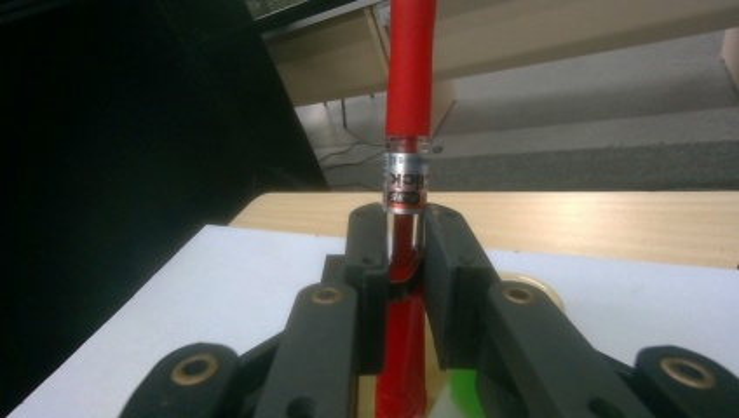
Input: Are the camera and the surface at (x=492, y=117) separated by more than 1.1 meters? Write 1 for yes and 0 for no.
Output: 1
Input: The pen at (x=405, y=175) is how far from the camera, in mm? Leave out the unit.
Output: 91
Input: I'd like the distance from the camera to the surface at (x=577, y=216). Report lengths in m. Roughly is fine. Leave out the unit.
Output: 0.32
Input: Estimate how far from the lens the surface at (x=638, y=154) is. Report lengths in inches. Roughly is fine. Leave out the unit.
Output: 51
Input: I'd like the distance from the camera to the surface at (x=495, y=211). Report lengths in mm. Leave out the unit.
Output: 361
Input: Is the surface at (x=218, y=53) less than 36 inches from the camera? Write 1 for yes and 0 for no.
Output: 0
